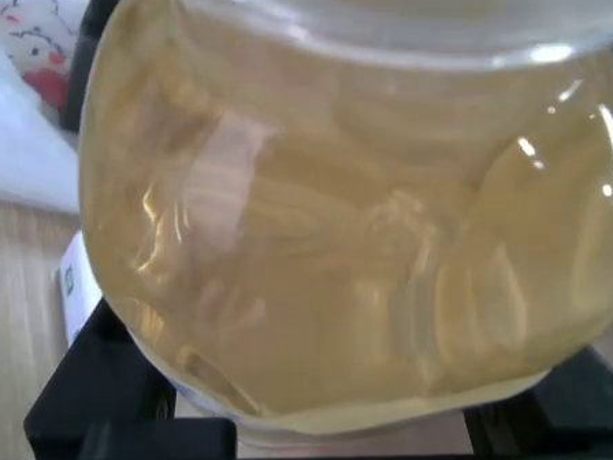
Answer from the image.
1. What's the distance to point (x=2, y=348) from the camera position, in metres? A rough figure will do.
I'd say 0.27 metres.
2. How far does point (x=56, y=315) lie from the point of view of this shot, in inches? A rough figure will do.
12 inches or so.
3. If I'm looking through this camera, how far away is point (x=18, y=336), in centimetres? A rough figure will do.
Roughly 27 centimetres.
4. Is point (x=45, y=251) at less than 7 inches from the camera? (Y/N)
N
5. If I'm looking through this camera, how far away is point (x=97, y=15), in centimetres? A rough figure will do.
Around 31 centimetres.
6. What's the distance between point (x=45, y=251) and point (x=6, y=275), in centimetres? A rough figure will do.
About 3 centimetres, straight-line.
